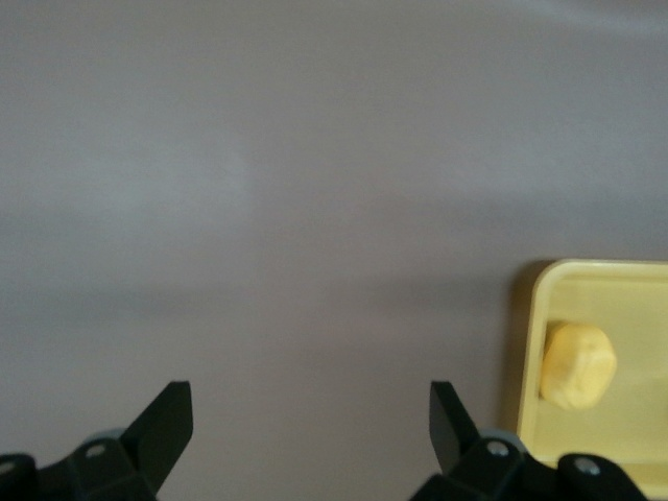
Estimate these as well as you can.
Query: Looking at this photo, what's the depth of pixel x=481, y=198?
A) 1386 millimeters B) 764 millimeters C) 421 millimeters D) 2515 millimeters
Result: C)
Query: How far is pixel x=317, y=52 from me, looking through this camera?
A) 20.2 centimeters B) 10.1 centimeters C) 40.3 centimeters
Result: C)
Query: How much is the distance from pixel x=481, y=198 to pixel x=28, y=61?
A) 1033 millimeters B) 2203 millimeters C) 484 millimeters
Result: C)
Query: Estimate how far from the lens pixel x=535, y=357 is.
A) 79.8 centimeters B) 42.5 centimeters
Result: B)
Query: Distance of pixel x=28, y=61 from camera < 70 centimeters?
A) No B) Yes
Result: B)
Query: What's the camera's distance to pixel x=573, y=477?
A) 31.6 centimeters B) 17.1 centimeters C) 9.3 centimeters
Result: C)
